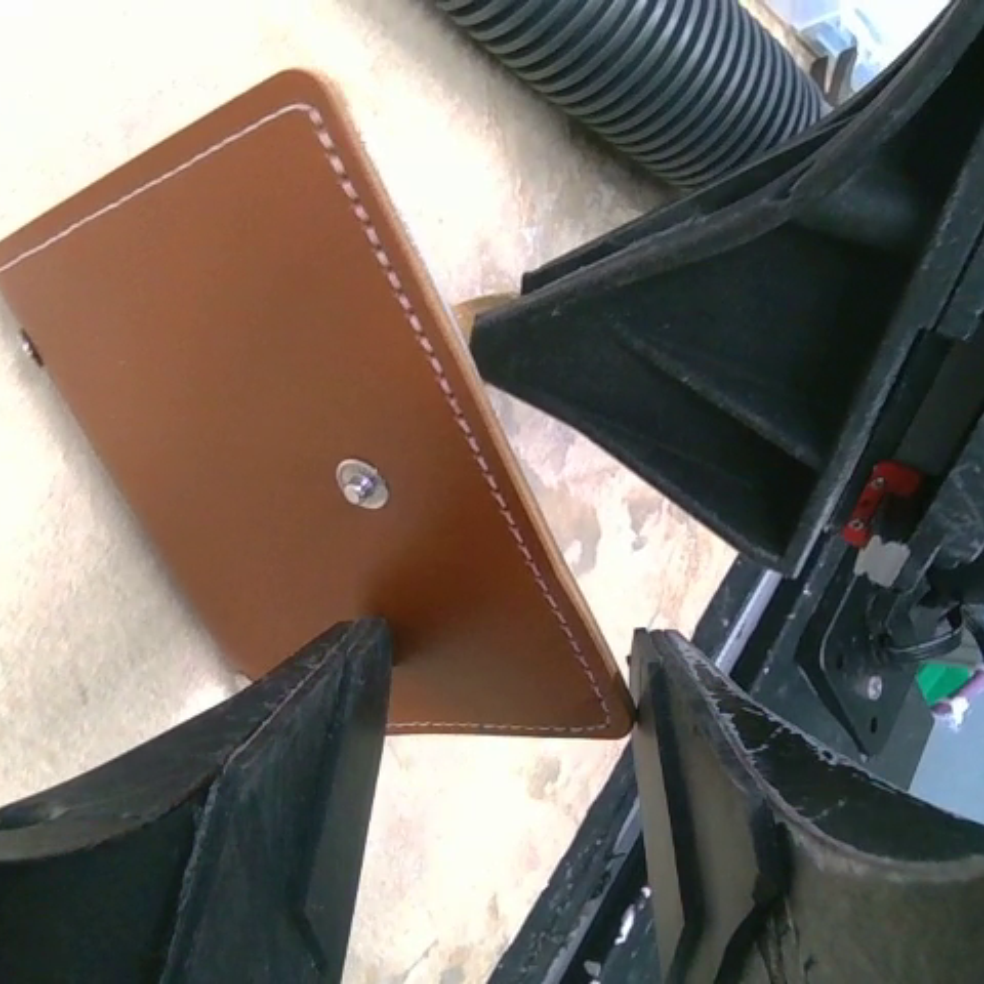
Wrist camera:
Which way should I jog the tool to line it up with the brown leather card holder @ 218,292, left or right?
left
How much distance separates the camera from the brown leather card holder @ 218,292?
I'd say 4.9 inches.
